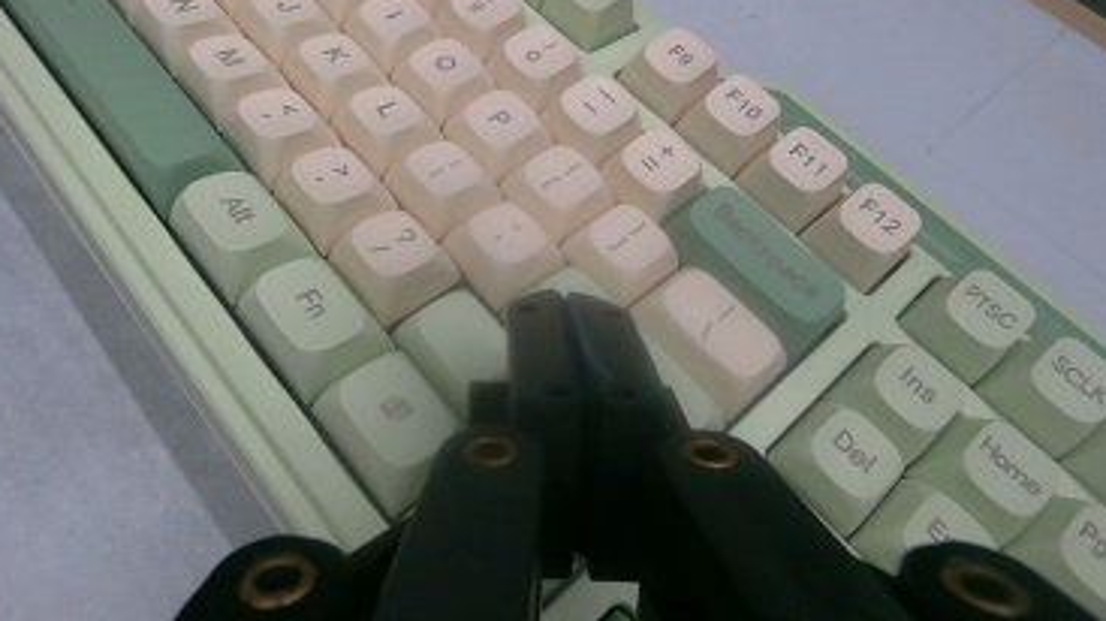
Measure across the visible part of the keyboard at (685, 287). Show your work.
Physical span ≈ 21.3 cm
Edges: (61, 201), (1103, 345)
Apparent span = √((1103 - 61)² + (345 - 201)²) = 1052 px
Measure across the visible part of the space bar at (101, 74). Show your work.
Physical span ≈ 1.7 cm
Edges: (73, 96), (143, 44)
Apparent span = √((143 - 73)² + (96 - 44)²) = 87 px
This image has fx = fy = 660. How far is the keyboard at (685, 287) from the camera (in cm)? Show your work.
Distance from the camera = focal length × physical span / apparent span = 660 × 21.3 / 1052 = 13.4 cm
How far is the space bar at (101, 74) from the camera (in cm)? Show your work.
Distance from the camera = focal length × physical span / apparent span = 660 × 1.7 / 87 = 12.9 cm
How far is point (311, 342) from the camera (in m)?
0.10
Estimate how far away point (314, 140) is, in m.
0.13
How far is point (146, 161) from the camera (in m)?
0.12
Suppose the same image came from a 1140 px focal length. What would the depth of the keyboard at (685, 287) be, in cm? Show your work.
Distance from the camera = focal length × physical span / apparent span = 1140 × 21.3 / 1052 = 23.1 cm
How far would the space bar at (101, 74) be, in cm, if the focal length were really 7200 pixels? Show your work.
Distance from the camera = focal length × physical span / apparent span = 7200 × 1.7 / 87 = 140.7 cm
